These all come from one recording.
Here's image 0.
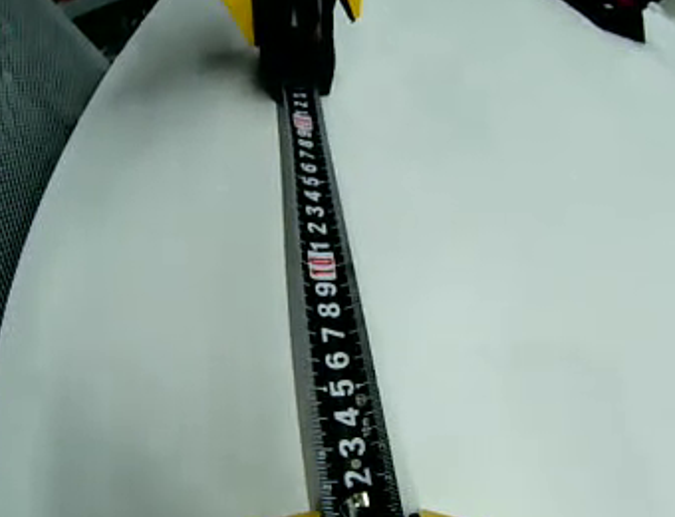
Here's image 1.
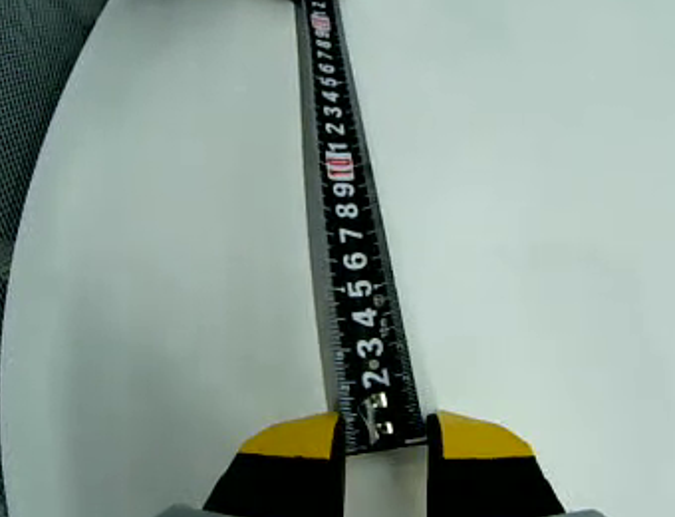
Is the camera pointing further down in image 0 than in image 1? No.
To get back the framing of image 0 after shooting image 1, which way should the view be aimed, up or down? Up.
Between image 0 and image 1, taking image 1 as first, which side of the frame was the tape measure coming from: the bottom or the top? The top.
